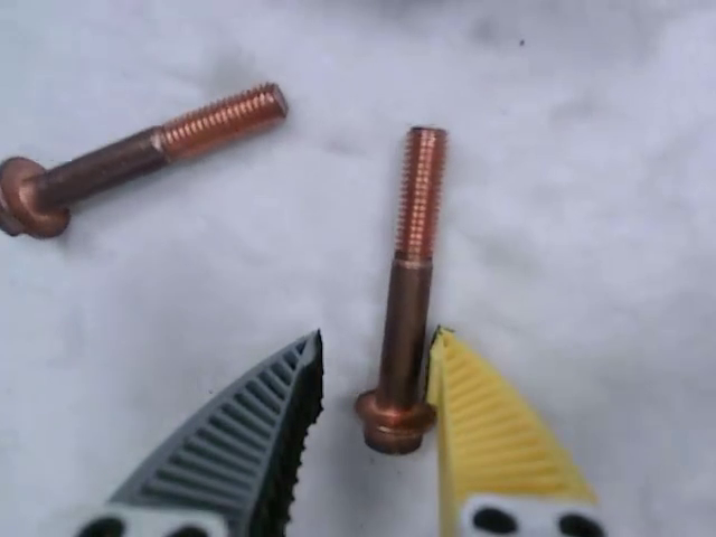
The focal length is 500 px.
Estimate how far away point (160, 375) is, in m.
0.139
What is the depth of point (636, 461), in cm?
12.9
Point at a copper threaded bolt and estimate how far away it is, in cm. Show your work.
Location: (396, 416)
Edges: (393, 453), (407, 135)
Apparent size = √((407 - 393)² + (453 - 135)²) = 318 px
Actual size ≈ 7.4 cm
Depth = focal length · actual size / apparent size = 500 · 7.4 / 318 = 11.6 cm
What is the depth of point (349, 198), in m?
0.120
